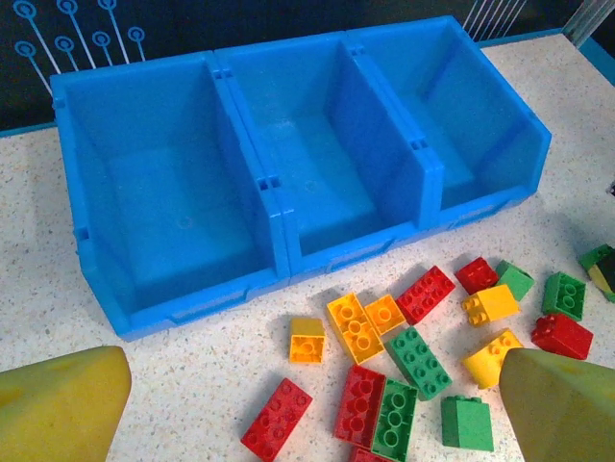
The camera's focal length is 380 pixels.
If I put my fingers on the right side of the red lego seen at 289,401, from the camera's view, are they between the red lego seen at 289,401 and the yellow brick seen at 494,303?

Yes.

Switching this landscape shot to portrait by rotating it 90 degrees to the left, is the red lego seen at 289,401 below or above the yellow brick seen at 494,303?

Below.

